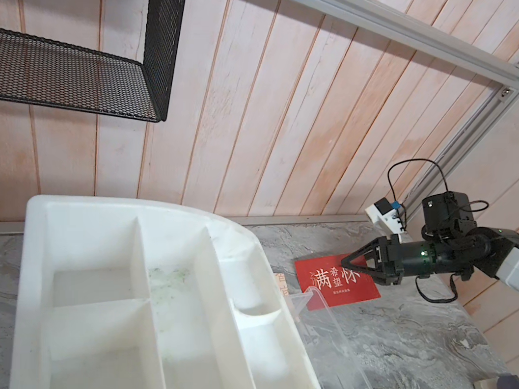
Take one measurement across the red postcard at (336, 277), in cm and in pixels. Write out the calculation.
Real size ≈ 9.5 cm
Opposite edges: (333, 255), (341, 304)
Apparent size = √((341 - 333)² + (304 - 255)²) = 50 px
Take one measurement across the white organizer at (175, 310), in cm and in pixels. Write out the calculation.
Real size ≈ 17.3 cm
Opposite edges: (12, 356), (307, 356)
Apparent size = 307 - 12 = 295 px
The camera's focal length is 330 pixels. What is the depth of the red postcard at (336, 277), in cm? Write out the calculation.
Distance = focal length · real size / apparent size = 330 · 9.5 / 50 = 62.7 cm
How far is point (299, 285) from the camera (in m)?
0.58
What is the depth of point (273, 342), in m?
0.24
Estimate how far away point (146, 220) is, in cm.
22.6
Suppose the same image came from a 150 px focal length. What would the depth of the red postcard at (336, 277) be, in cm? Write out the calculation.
Distance = focal length · real size / apparent size = 150 · 9.5 / 50 = 28.5 cm
